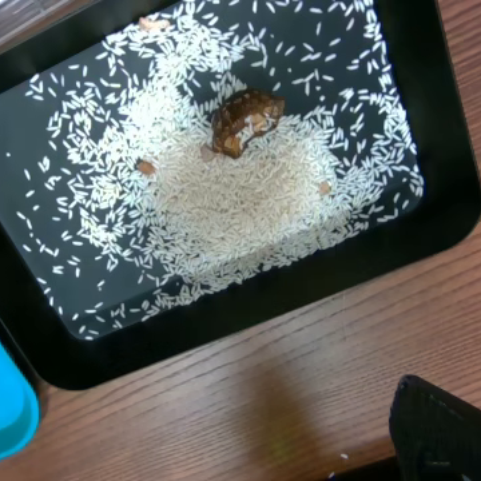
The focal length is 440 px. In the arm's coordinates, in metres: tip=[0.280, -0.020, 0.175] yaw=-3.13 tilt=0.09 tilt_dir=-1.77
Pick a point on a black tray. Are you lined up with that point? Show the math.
Black tray: pixel (76, 362)
Going straight down, the gripper lands at: (178, 196)
Offset right in the picture ~ -0.066 m
Offset up in the picture ~ -0.109 m
Picture right, in the arm's axes = (cos(yaw), sin(yaw)) = (cos(-3.13), sin(-3.13)) = (-1.000, -0.012)
Picture up, in the arm's axes = (-sin(yaw), cos(yaw)) = (0.012, -1.000)
Move = offset right * picture right + offset up * picture up = -0.066 * (-1.000, -0.012) + (-0.109) * (0.012, -1.000) = (0.065, 0.110) m
New position = tip + move = (0.280, -0.020) + (0.065, 0.110) = (0.345, 0.090) m
Distance to move = sqrt(0.065**2 + 0.110**2) = 0.128 m
Lined up (within 0.02 m)? 0.128 >= 0.02, so no
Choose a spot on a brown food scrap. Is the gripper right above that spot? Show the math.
Brown food scrap: pixel (253, 107)
Going straight down, the gripper lands at: (178, 196)
Offset right in the picture ~ 0.040 m
Offset up in the picture ~ 0.054 m
Picture right, in the arm's axes = (cos(yaw), sin(yaw)) = (cos(-3.13), sin(-3.13)) = (-1.000, -0.012)
Picture up, in the arm's axes = (-sin(yaw), cos(yaw)) = (0.012, -1.000)
Move = offset right * picture right + offset up * picture up = 0.040 * (-1.000, -0.012) + 0.054 * (0.012, -1.000) = (-0.039, -0.054) m
New position = tip + move = (0.280, -0.020) + (-0.039, -0.054) = (0.241, -0.074) m
Distance to move = sqrt((-0.039)**2 + (-0.054)**2) = 0.067 m
Lined up (within 0.02 m)? 0.067 >= 0.02, so no
